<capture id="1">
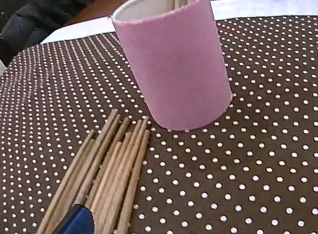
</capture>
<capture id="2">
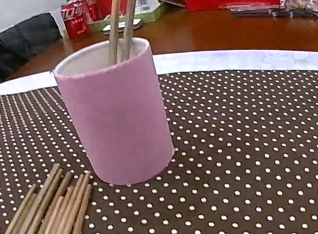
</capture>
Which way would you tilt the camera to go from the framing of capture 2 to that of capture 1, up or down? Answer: down
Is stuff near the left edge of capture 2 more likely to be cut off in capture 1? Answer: no
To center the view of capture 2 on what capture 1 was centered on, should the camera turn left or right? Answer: left
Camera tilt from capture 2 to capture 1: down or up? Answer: down
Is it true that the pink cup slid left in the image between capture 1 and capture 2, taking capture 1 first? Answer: yes
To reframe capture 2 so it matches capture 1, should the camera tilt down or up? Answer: down
